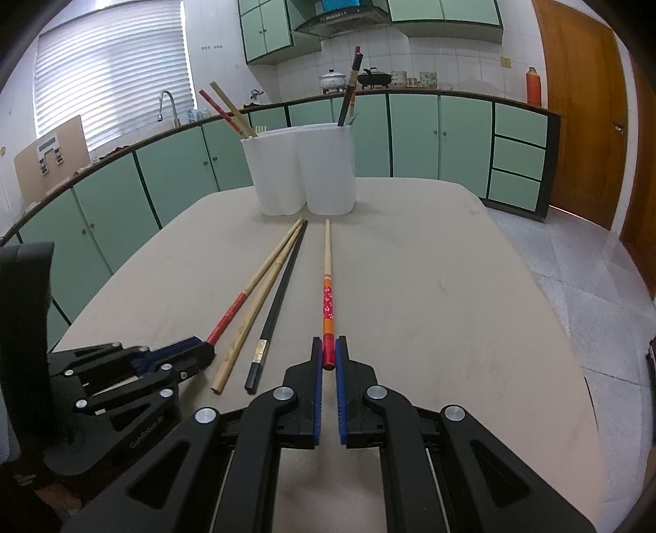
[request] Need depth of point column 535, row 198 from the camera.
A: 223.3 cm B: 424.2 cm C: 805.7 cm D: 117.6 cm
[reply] D
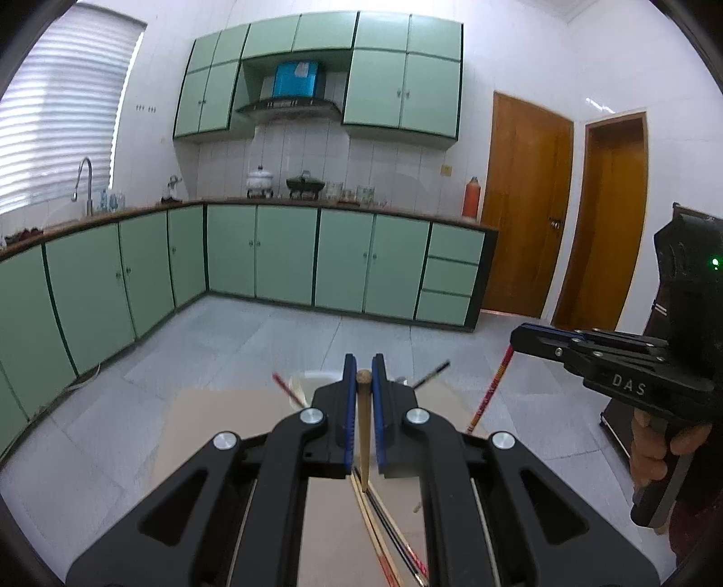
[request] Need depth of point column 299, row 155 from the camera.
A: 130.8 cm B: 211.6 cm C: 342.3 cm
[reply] B
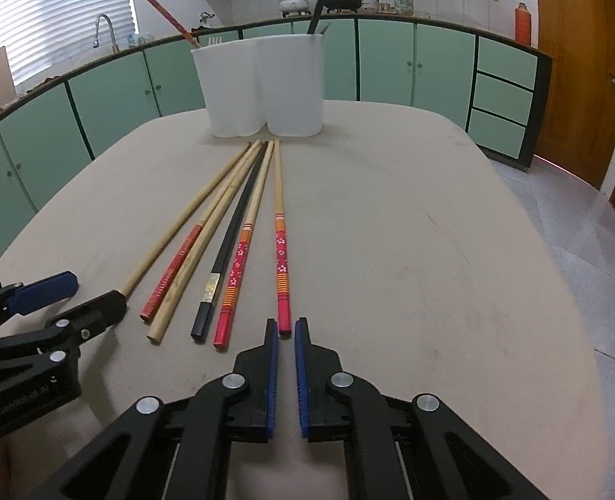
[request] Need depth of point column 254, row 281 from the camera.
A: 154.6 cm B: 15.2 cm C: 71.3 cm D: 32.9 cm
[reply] B
